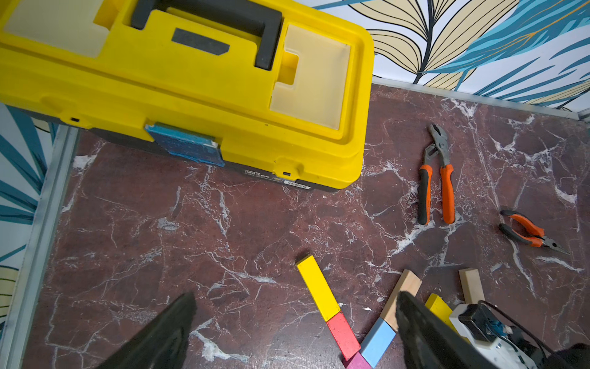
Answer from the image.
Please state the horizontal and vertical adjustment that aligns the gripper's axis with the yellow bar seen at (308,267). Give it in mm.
22 millimetres right / 169 millimetres down

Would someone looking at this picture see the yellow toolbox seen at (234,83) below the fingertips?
No

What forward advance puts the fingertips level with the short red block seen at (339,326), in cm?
About 12.9 centimetres

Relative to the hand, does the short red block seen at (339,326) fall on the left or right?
Right

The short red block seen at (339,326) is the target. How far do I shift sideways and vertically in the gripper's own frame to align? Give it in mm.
69 millimetres right / 239 millimetres down

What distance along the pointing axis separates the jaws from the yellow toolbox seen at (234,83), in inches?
About 5.6 inches

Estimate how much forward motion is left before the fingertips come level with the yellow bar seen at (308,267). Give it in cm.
About 17.4 centimetres

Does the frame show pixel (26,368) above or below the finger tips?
Below

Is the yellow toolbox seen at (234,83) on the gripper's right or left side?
Left

